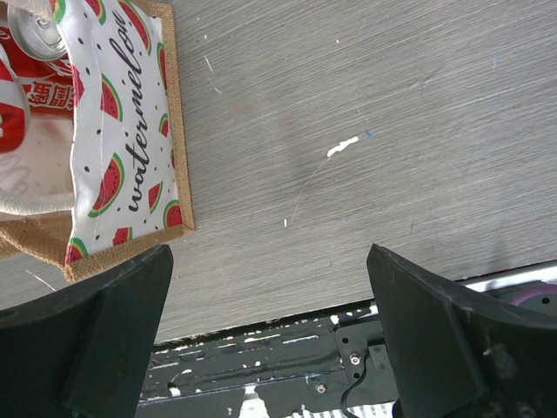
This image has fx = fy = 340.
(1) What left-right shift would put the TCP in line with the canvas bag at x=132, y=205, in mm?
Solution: left 111
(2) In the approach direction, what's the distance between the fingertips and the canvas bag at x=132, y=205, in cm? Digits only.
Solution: 10
